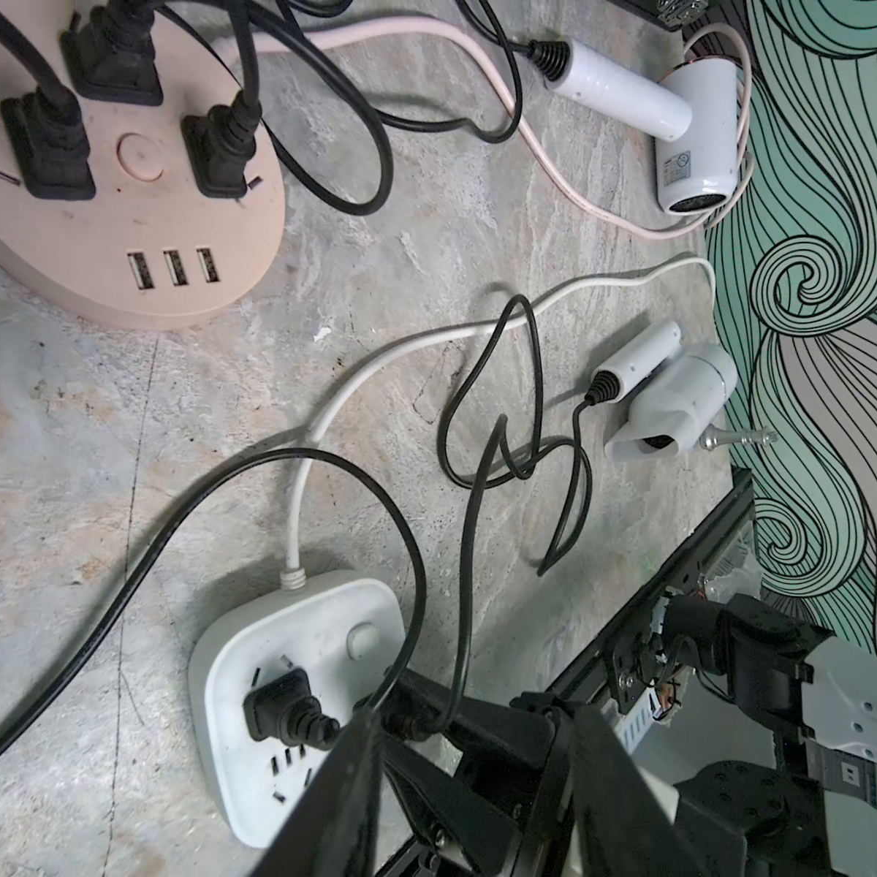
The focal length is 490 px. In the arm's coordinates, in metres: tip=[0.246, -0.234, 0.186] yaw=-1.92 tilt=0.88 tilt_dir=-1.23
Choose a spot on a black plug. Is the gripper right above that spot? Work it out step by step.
Black plug: at (108, 50)
Going straight down, the gripper lands at: (213, 578)
Error right in the picture ≈ -0.050 m
Error up in the picture ≈ 0.171 m
Picture right, in the arm's axes = (cos(yaw), sin(yaw)) = (cos(-1.92), sin(-1.92)) = (-0.342, -0.940)
Picture up, in the arm's axes = (-sin(yaw), cos(yaw)) = (0.940, -0.342)
Move = error right × picture right + error up × picture up = -0.050 × (-0.342, -0.940) + 0.171 × (0.940, -0.342) = (0.178, -0.011) m
Goal = tip + move = (0.246, -0.234) + (0.178, -0.011) = (0.424, -0.245) m
Length of the move = √(0.178² + (-0.011)²) = 0.178 m
Lined up (within 0.02 m)? 0.178 ≥ 0.02, so no
